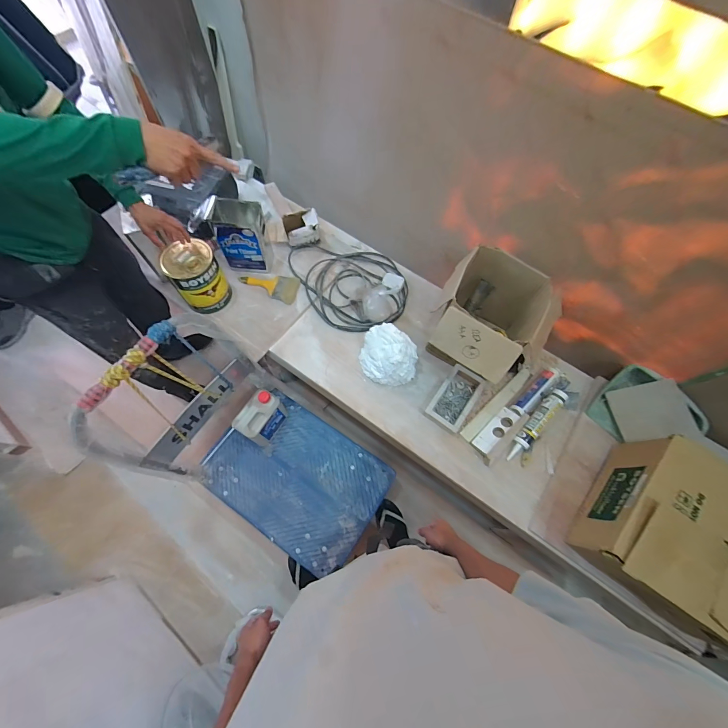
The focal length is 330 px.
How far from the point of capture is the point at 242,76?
1280mm

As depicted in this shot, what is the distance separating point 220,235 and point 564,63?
38.76 inches

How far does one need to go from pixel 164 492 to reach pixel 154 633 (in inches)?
20.66

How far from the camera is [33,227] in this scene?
2.376 feet

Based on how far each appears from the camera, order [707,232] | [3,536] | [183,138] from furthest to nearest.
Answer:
1. [3,536]
2. [707,232]
3. [183,138]

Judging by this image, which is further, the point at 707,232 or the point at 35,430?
the point at 35,430

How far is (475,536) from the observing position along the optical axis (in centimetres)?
143.1

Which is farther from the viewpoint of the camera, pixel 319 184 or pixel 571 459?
pixel 319 184

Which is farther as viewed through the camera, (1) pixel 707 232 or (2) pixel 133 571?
(2) pixel 133 571

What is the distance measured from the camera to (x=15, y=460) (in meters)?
1.413

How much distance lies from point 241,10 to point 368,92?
52.5cm

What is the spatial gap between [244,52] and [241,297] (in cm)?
88.2

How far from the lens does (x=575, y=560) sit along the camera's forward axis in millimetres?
939

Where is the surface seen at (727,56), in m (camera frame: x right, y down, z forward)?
(0.556, -0.470, 0.504)

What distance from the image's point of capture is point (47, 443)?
1.498 meters

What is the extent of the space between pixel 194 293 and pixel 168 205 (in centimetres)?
37.2

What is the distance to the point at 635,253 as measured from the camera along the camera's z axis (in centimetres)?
93.7

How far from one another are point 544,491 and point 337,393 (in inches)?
28.39

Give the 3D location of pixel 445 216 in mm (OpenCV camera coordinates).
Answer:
(287, -522, 1167)

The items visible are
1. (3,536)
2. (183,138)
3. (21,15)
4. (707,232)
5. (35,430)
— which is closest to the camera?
(183,138)

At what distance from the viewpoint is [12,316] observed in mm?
1594

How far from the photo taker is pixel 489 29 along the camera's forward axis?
71.5cm

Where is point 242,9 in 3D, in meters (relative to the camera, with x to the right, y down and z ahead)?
(-0.397, -1.153, 1.075)
